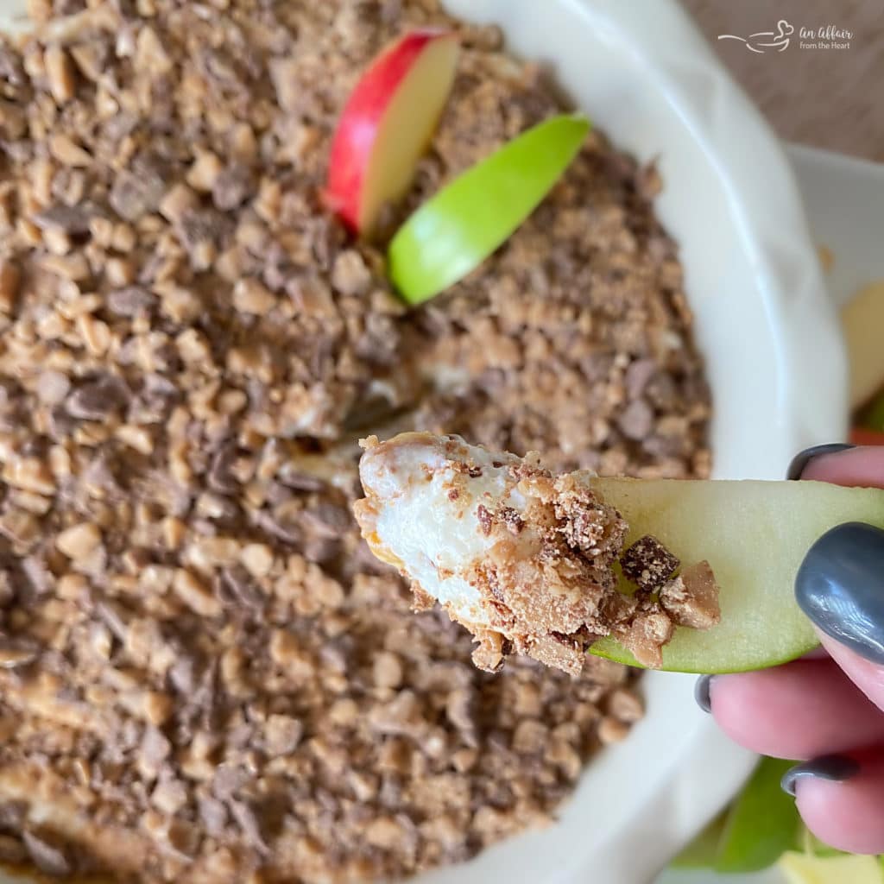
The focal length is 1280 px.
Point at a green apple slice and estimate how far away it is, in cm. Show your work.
Pixel: (481, 208)
Endpoints: (396, 286), (585, 117)
Size in pixels = √((585 − 396)² + (286 − 117)²) = 254 px
Actual size ≈ 5.7 cm
Distance from the camera = focal length × actual size / size in pixels = 1280 × 5.7 / 254 = 28.7 cm
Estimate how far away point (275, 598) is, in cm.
29.3
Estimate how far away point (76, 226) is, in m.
0.286
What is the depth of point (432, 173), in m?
0.307
